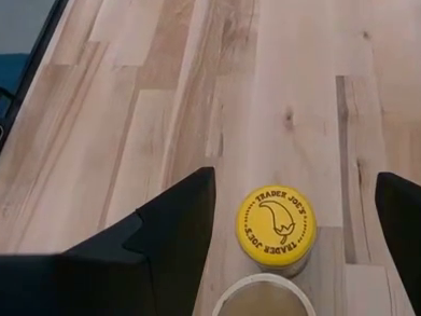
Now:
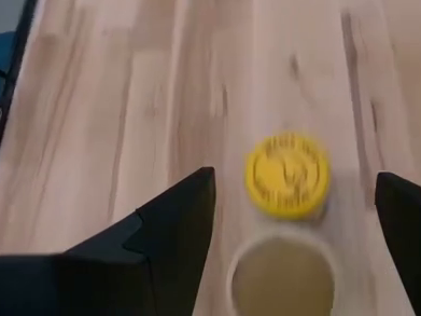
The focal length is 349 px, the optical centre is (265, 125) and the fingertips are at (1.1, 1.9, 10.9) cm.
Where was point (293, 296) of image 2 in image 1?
out of view
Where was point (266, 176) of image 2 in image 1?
[256, 223]
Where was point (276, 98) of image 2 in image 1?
[269, 148]
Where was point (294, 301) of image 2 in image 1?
out of view
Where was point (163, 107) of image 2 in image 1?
[161, 145]
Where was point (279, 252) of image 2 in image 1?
[264, 296]
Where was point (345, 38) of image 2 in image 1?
[338, 98]
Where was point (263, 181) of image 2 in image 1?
[253, 228]
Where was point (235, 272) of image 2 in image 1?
[220, 311]
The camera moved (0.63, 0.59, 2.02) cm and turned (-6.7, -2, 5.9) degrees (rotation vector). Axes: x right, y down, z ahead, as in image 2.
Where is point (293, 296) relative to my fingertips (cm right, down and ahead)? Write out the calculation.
Match in image 1: out of view, so can't triangulate
Depth ≈ 17.5 cm
Right of the camera = (x − centre x) × depth / focal length = (293 − 265) × 17.5 / 349 = 1.4 cm
Down from the camera = (y − centre y) × depth / focal length = (296 − 125) × 17.5 / 349 = 8.6 cm
Offset = (right, down, depth) − fingertips = (1.4, 8.6, 17.5) − (1.1, 1.9, 10.9) = (0.3, 6.7, 6.6) cm
Between the fingers? no
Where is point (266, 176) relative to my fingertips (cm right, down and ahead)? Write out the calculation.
Match in image 1: (256, 223)
Lens distortion: small
Corrected for the turn = (256, 223) rotated by (6.7, 2, -5.9) degrees = (276, 180)
Parallax in x = 276 − 266 = 10 px
Pixels from centre = 276 − 265 = 11 px
Depth = (focal length × move right − pixels from centre × move ahead) / parallax = (349 × 0.63 − 11 × 2.02) / 10 = (219.87 − 22.22) / 10 = 197.65 / 10 = 19.8 cm
Right of the camera = (x − centre x) × depth / focal length = (266 − 265) × 19.8 / 349 = 0.1 cm
Down from the camera = (y − centre y) × depth / focal length = (176 − 125) × 19.8 / 349 = 2.9 cm
Offset = (right, down, depth) − fingertips = (0.1, 2.9, 19.8) − (1.1, 1.9, 10.9) = (-1.0, 1.0, 8.9) cm
Between the fingers? no
